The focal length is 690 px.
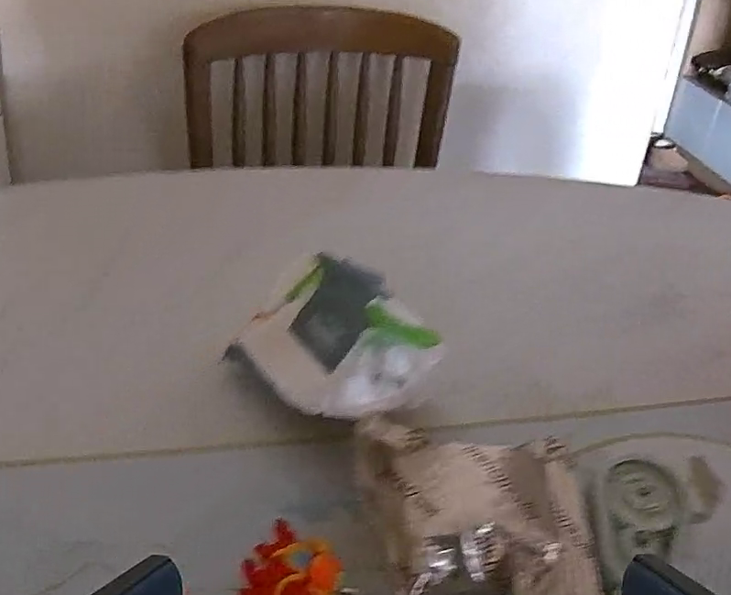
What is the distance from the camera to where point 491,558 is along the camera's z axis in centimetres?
23.7

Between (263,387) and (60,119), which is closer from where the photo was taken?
(263,387)

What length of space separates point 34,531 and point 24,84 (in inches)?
40.85

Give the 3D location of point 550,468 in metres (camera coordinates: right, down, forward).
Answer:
(0.081, 0.074, 0.289)

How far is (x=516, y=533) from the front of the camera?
239 mm

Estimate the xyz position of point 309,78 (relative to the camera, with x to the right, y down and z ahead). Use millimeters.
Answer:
(-99, -381, 1147)

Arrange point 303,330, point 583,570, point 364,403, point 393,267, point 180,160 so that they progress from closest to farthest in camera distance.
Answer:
point 583,570
point 364,403
point 303,330
point 393,267
point 180,160

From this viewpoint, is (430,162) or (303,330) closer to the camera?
(303,330)

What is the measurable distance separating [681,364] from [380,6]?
3.113 ft

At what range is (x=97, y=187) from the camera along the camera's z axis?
0.529 m

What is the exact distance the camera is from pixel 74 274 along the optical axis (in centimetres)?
42.5

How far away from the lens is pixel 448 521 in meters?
0.242

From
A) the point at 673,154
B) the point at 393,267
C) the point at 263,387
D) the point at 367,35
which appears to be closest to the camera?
the point at 263,387

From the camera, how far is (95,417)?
1.052 ft

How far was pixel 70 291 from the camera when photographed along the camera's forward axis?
1.337 ft

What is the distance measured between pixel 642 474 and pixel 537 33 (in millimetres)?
1121

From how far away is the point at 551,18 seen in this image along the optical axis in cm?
121.6

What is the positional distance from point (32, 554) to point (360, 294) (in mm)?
183

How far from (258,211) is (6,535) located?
1.014 feet

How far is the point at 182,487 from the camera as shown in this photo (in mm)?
291

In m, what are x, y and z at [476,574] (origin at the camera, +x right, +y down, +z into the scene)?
(0.041, 0.103, 0.239)

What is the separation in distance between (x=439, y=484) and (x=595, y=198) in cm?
41.0

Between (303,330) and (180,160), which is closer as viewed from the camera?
(303,330)
